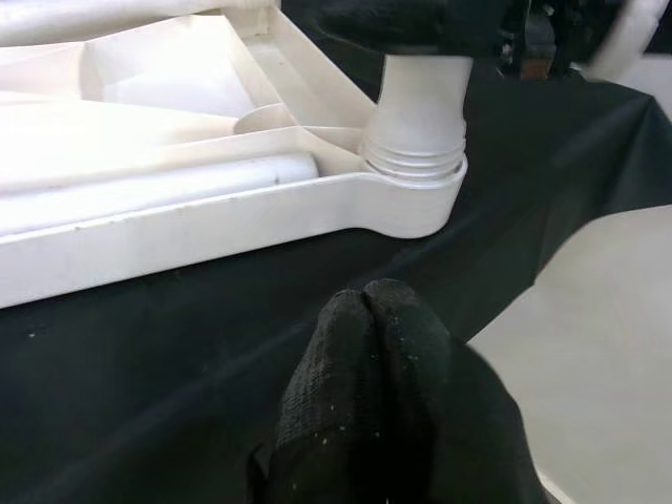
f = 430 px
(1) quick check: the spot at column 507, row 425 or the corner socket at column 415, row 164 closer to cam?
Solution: spot at column 507, row 425
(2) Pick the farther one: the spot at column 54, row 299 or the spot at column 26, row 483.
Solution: spot at column 54, row 299
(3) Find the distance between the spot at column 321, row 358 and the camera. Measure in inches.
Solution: 2.7
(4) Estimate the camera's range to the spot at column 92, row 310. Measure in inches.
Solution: 8.3
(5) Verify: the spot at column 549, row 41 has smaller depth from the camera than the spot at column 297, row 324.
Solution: yes
